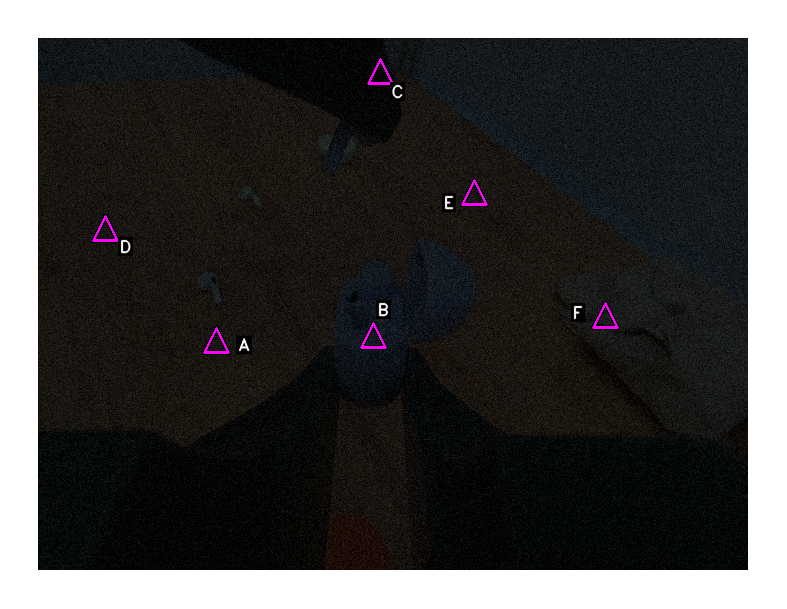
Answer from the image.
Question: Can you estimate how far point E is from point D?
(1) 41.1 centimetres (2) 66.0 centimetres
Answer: 1

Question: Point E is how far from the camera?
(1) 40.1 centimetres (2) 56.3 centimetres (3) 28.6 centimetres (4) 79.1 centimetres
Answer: 2

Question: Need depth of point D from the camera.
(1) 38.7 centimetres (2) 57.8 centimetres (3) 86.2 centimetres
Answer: 1

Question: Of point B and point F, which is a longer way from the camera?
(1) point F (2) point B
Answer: 1

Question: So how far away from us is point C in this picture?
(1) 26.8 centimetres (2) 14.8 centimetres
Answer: 2

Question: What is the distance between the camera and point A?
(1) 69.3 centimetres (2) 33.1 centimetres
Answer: 2

